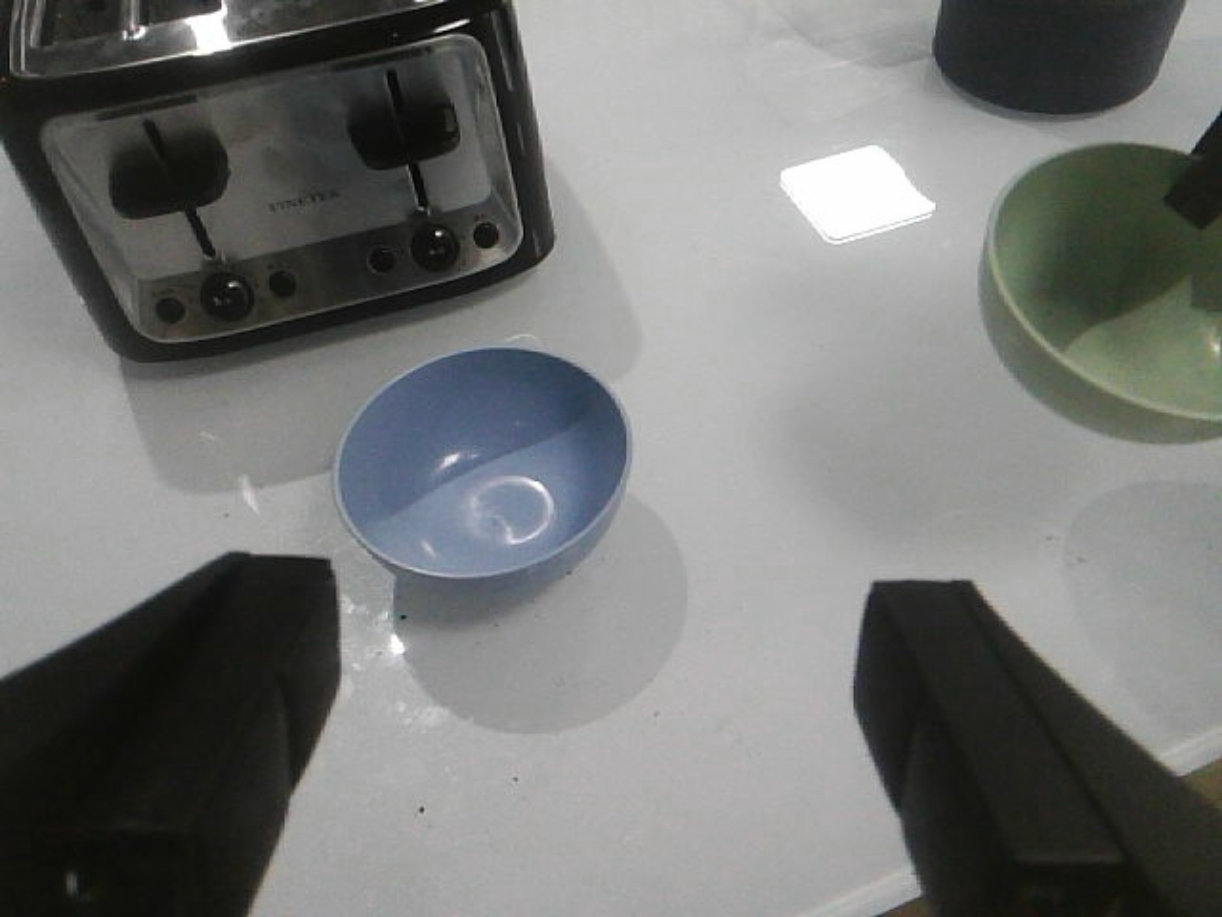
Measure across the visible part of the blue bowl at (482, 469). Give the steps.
Actual span ≈ 13.3 cm
Edge pixels: (337, 464), (629, 464)
Apparent span = 629 − 337 = 292 px
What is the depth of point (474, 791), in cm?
37.7
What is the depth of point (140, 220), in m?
0.472
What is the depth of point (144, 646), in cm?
8.6
